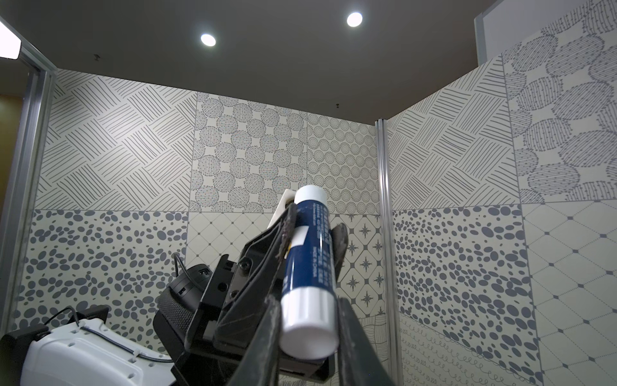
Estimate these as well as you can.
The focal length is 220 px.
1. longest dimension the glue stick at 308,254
Judging from the image, the glue stick at 308,254 is about 90 millimetres long.
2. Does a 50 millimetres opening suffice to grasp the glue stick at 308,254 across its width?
Yes
